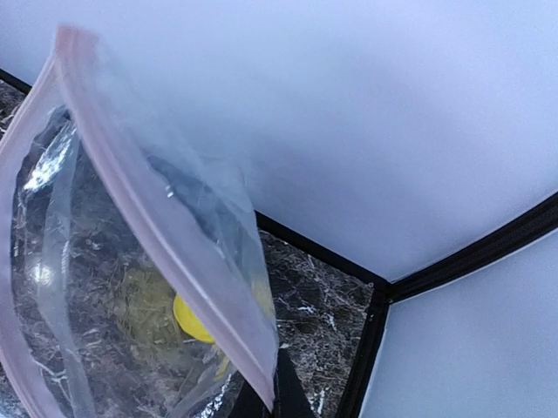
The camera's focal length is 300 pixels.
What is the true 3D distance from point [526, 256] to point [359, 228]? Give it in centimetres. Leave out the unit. 26.5
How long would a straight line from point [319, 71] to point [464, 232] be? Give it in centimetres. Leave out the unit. 30.6
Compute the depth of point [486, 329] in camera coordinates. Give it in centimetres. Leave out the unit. 30.8
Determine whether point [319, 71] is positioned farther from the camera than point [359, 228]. No.
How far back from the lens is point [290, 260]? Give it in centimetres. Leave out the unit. 49.2
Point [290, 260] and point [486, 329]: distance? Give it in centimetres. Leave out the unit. 32.5
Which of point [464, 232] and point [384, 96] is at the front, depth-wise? point [384, 96]
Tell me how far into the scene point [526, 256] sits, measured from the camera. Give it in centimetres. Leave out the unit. 30.2
